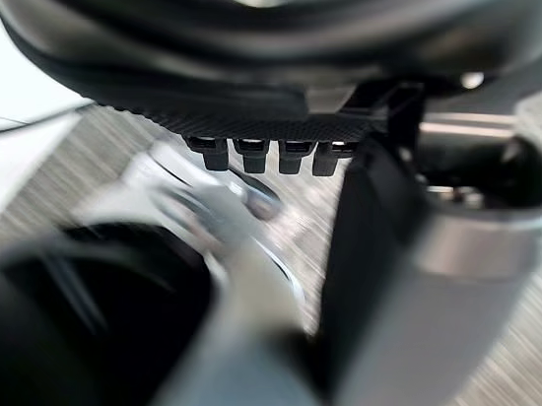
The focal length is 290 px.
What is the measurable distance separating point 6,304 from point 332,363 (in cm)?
7.6

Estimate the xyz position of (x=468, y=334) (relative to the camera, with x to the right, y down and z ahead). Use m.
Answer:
(0.036, 0.024, 0.053)

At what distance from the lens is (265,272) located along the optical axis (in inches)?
4.56

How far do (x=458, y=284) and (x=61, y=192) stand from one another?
79.2 centimetres

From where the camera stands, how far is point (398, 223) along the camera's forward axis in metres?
0.05

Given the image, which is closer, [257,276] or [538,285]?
[257,276]

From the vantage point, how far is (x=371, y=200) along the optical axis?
0.06 m

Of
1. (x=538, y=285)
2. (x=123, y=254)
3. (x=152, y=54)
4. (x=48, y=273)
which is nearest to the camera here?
(x=152, y=54)

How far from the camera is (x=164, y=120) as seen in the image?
2.86 inches

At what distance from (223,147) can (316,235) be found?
54.6 cm

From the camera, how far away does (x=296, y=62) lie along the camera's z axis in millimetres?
48

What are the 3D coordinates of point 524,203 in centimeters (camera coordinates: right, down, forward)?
(4.0, 0.0, 4.7)

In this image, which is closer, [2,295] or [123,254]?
[2,295]

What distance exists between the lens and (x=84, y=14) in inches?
1.72

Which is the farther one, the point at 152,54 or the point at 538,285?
the point at 538,285

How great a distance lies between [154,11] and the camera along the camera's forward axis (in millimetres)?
43

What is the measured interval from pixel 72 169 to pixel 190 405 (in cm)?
72.4

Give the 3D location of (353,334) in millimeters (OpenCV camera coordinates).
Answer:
(17, 27, 61)

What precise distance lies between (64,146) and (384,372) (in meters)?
0.76

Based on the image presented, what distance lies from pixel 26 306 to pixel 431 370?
3.54 inches

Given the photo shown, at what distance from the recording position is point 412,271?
0.05m

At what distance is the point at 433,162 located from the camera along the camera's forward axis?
5.4 centimetres

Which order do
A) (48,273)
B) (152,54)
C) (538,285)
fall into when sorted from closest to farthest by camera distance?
(152,54) < (48,273) < (538,285)
